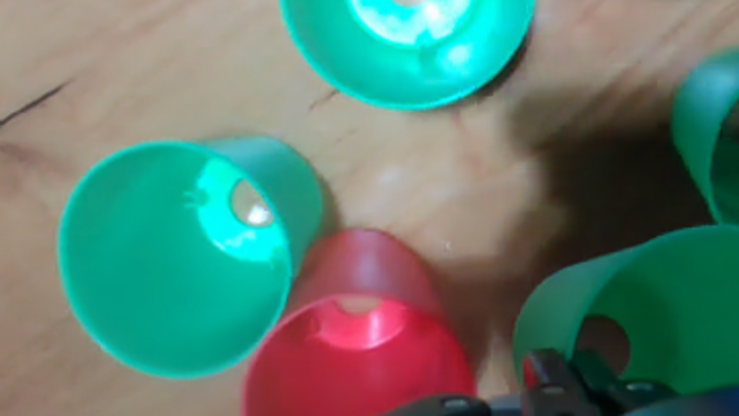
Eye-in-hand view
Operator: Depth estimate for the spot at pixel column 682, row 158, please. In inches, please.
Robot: Close to 13.5 in.
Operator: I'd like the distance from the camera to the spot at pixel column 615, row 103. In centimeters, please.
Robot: I'd say 36.5 cm.
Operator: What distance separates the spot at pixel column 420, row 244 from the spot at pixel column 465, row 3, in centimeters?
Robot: Just about 10.1 cm.
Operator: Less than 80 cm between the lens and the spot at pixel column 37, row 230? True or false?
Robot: true
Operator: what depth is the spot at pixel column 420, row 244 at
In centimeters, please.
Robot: I'd estimate 38.7 cm.
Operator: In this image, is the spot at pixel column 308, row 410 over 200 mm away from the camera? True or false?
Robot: true
